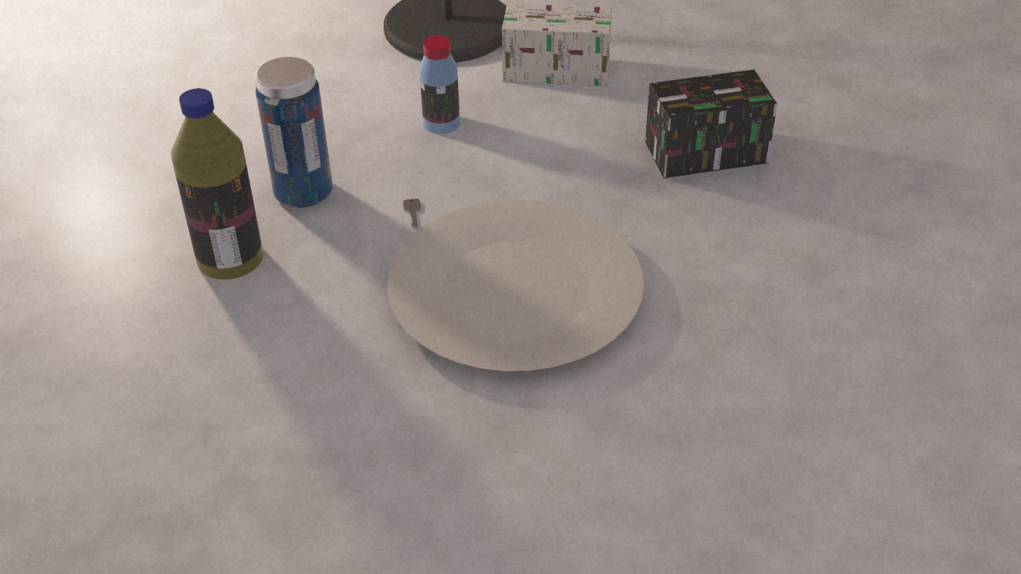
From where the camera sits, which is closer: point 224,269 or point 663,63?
point 224,269

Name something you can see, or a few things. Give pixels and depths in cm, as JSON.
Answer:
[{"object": "bottle", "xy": [215, 191], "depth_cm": 118.0}, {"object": "key", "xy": [412, 208], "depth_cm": 132.9}]

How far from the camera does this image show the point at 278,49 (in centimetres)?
157.7

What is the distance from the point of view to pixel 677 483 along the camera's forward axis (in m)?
1.054

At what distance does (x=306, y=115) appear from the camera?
49.61 inches

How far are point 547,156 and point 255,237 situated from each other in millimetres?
346

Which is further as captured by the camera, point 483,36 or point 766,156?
point 483,36

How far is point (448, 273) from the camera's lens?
1250 millimetres

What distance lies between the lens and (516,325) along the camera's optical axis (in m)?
1.193

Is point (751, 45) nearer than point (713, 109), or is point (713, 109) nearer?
point (713, 109)

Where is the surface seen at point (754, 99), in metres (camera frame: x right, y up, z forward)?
(0.261, 0.201, 1.337)

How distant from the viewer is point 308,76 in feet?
4.088

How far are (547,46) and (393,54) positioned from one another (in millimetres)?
209

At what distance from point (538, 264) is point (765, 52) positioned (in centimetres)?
49.5

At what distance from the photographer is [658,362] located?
1160 millimetres

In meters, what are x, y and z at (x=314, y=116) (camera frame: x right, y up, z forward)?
(-0.199, 0.173, 1.270)

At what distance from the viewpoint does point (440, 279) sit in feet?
4.074

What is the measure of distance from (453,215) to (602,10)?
364 millimetres
